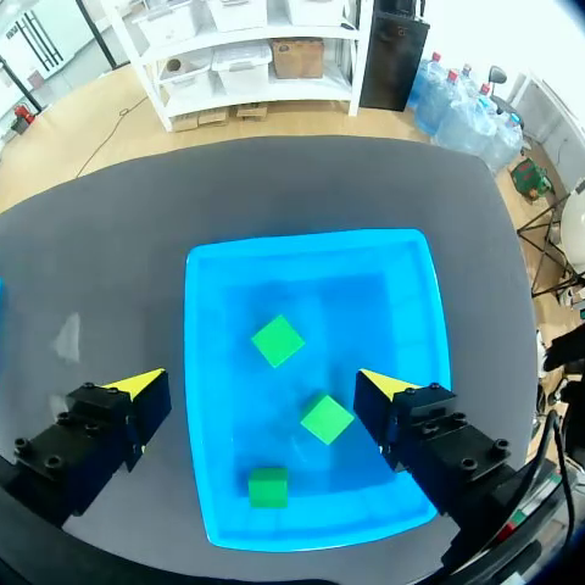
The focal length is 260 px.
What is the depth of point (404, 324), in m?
0.190
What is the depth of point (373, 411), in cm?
8.6
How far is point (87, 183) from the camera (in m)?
0.304
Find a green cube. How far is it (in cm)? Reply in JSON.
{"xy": [278, 340], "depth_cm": 18.3}
